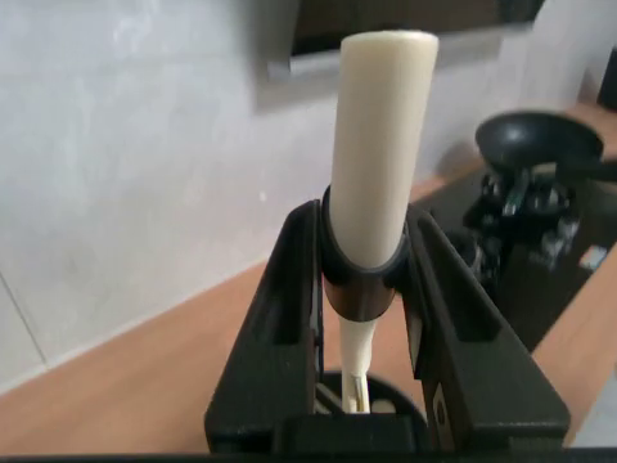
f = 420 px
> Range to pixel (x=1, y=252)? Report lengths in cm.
53.5 cm
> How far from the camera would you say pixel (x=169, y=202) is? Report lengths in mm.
662 mm
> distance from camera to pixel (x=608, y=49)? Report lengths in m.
1.621 m
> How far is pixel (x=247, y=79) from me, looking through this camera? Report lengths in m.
0.668 m
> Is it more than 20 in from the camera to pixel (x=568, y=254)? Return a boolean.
true
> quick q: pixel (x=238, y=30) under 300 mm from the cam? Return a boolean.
false
